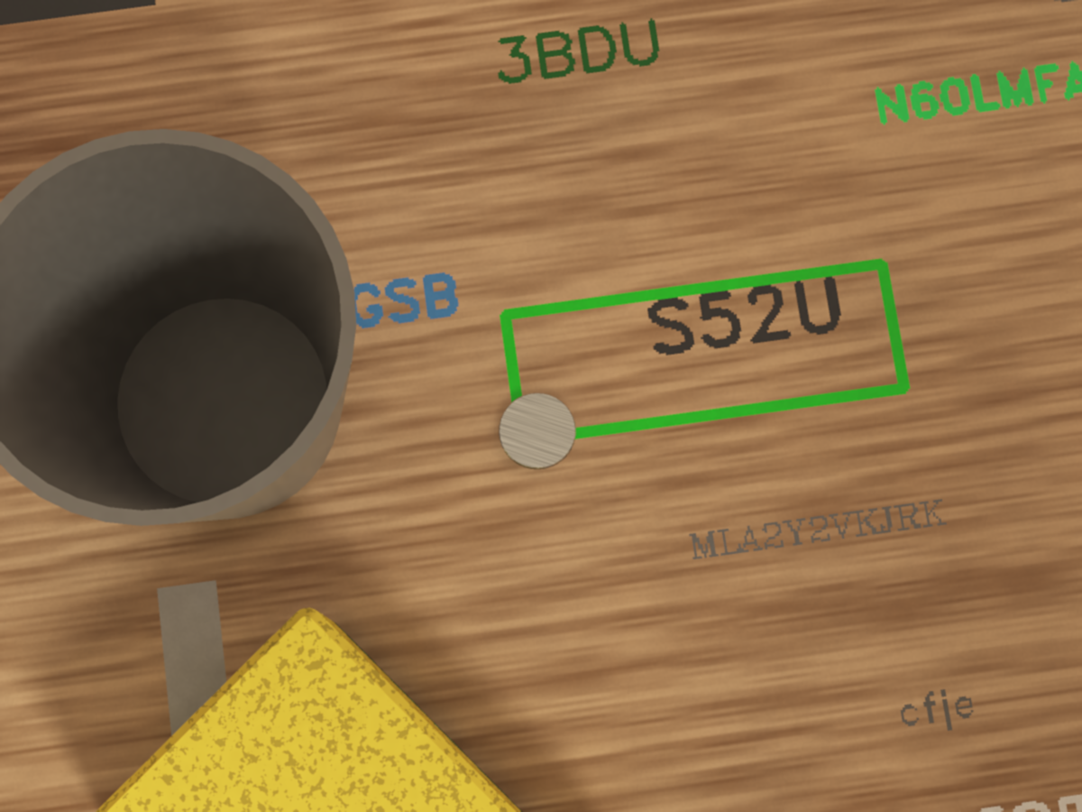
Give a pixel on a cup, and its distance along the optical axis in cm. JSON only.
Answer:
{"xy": [169, 330], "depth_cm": 44.6}

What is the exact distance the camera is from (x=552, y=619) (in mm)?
437

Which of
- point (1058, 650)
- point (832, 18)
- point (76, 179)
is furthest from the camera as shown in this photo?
point (832, 18)

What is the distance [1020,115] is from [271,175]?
0.650 ft

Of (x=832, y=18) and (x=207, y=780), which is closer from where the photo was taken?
(x=207, y=780)

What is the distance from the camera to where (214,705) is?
39.5cm

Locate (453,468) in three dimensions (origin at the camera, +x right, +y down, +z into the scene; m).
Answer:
(-0.021, 0.015, 0.444)

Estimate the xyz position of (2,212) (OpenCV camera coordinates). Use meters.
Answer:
(-0.108, -0.039, 0.369)

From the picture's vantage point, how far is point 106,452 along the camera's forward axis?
423 millimetres

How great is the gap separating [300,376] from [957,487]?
0.161m

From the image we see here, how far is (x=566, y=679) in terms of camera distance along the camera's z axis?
0.434 meters

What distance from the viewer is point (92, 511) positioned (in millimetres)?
358

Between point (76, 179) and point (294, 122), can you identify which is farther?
point (294, 122)

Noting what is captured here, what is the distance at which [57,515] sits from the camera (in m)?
0.442

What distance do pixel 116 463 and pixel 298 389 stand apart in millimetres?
47

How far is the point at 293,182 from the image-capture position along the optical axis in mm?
370

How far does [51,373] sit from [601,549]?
0.134 metres

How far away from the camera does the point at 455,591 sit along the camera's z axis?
438 mm
